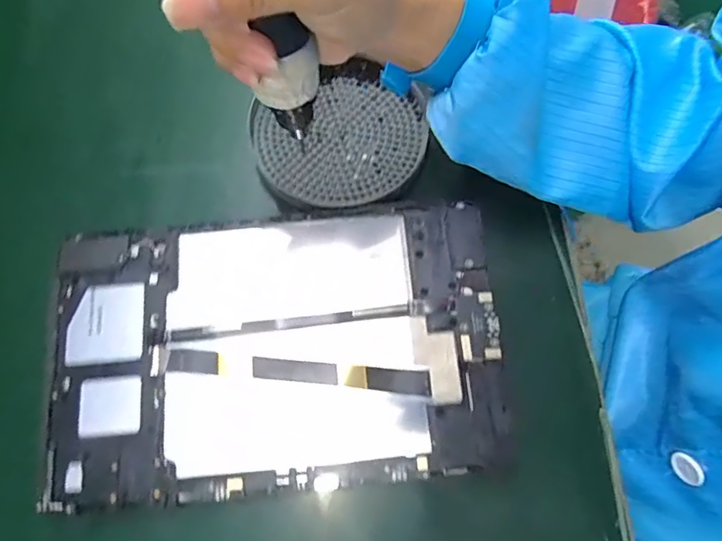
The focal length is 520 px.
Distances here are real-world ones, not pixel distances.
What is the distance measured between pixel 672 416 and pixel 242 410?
0.851 feet

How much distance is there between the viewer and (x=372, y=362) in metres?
0.281

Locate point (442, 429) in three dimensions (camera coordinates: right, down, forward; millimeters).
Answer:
(43, 83, 270)

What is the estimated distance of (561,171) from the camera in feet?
0.967

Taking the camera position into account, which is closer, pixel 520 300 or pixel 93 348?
pixel 93 348

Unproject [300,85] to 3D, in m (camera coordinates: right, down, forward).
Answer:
(-0.028, -0.086, 0.243)

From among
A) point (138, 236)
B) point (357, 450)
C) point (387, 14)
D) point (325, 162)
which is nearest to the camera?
point (387, 14)

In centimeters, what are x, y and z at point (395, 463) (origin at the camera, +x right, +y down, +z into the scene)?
(1.8, 9.9, 26.6)

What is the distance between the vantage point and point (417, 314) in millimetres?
290

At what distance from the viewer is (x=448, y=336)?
0.286 m

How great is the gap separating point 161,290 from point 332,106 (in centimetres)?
16.2

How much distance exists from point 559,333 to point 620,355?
95mm

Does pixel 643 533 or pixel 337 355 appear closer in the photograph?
pixel 337 355

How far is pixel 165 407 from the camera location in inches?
10.86

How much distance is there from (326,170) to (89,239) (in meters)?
0.146

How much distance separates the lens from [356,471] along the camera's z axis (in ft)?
0.880

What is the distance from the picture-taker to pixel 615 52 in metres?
0.277

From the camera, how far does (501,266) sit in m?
0.332

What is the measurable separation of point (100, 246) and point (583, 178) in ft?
0.917

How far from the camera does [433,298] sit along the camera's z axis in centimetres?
29.1

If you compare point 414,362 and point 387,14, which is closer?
point 387,14

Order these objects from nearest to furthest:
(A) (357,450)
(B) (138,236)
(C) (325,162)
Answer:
(A) (357,450)
(B) (138,236)
(C) (325,162)

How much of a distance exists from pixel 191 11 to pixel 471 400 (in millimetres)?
219
